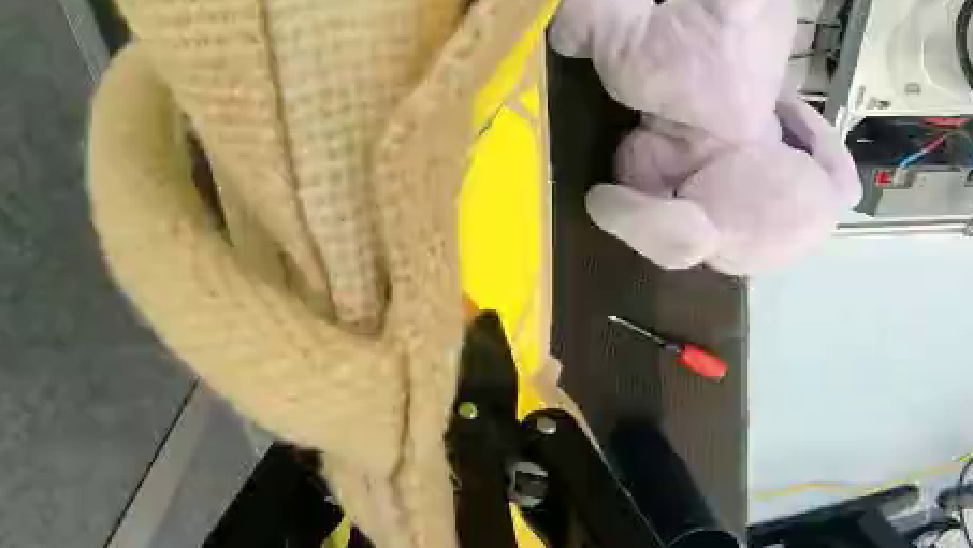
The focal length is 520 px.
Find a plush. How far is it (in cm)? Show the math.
Position in the image: (737, 177)
Opposite edges: (660, 2), (748, 271)
Size in the image = sqrt((748 - 660)**2 + (271 - 2)**2) = 283 px
Actual size ~ 23.4 cm
Distance from the camera = focal length * actual size / size in the image = 520 * 23.4 / 283 = 43.0 cm
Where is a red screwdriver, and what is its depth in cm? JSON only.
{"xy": [699, 359], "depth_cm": 65.0}
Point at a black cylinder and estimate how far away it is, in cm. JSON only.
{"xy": [651, 471], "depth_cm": 61.8}
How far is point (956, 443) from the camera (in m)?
1.636
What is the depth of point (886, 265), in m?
1.387
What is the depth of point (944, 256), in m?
1.386
